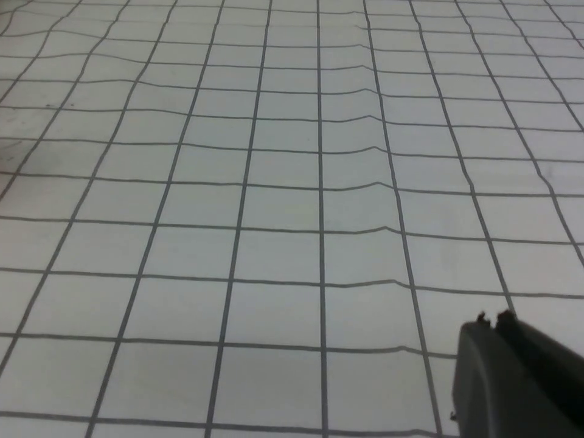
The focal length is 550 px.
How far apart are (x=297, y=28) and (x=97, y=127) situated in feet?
0.75

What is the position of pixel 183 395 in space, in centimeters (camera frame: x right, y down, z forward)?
(-4.7, 7.7, 23.7)

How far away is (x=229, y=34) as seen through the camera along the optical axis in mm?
520

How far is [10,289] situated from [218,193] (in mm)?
128

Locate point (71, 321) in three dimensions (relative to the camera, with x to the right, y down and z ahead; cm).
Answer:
(-10.7, 5.0, 26.6)

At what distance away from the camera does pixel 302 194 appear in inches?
13.50

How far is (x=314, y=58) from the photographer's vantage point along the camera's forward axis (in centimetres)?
48.5

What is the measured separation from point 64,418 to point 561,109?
0.39 meters

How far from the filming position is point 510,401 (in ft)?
0.28

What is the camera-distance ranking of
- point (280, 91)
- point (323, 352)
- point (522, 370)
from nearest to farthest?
point (522, 370), point (323, 352), point (280, 91)

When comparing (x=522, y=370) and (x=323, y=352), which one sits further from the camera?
(x=323, y=352)

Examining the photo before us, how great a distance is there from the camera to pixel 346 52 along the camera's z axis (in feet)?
1.62

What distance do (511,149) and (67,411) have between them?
317 millimetres

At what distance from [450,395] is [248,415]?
0.289ft

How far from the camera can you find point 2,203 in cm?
32.9

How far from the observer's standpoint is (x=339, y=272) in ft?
0.97

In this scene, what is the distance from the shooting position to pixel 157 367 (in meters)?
0.25

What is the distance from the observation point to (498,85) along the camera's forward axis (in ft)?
1.49

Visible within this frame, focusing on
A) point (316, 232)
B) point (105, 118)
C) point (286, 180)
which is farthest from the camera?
point (105, 118)

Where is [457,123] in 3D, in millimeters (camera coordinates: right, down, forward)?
(121, -69, 408)

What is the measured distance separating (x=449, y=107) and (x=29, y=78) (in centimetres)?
33.5

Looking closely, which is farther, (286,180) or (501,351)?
(286,180)

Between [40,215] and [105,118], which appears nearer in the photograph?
[40,215]
